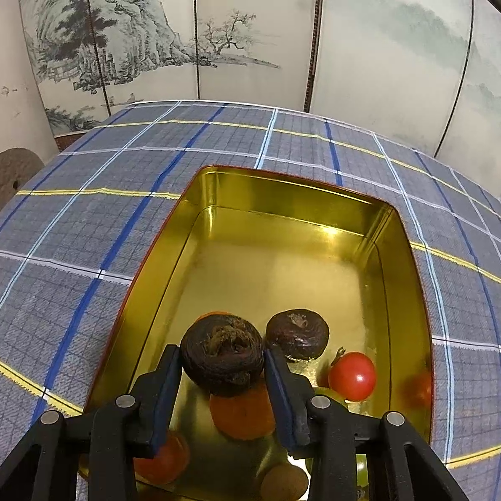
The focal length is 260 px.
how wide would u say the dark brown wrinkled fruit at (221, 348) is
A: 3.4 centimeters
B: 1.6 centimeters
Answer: A
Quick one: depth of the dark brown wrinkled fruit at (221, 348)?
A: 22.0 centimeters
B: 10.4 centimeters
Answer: B
